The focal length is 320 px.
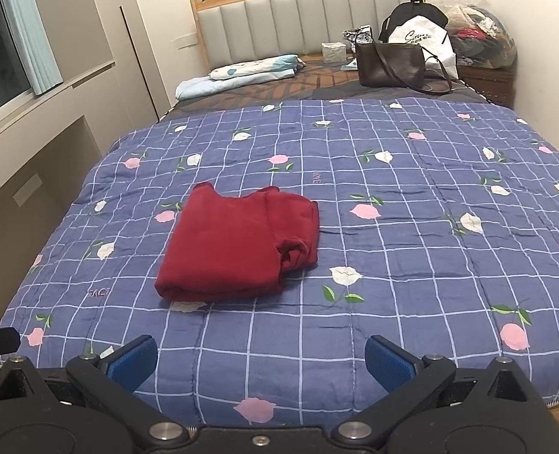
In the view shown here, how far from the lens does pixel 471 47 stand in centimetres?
157.3

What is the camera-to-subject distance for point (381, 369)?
11.1 centimetres

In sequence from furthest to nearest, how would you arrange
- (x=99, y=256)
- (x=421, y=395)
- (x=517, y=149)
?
(x=517, y=149), (x=99, y=256), (x=421, y=395)

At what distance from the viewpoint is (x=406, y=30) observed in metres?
1.42

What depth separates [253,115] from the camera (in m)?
1.07

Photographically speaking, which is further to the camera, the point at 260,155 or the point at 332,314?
the point at 260,155

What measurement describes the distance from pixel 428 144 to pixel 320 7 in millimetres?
1507

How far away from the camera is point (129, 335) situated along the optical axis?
0.46 meters

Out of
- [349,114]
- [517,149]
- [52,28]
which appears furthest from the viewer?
[52,28]

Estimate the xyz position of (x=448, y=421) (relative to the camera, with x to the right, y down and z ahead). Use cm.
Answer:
(3.6, 3.9, 5.1)

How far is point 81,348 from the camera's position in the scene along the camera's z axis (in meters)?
0.45

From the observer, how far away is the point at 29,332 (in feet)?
1.60

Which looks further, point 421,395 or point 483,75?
point 483,75

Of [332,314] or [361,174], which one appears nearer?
[332,314]

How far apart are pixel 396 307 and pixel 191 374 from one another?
0.31 metres

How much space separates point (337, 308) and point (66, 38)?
2.35m

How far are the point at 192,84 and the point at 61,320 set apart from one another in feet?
5.01

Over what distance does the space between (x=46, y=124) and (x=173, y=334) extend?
53.82 inches

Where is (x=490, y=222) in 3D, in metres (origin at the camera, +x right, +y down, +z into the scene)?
(0.417, -0.020, 0.536)

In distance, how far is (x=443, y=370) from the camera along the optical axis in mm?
76

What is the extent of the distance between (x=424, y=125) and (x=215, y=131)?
66.4 cm

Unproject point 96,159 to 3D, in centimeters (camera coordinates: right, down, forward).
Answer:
(-104.7, -41.7, 162.3)

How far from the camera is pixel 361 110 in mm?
999
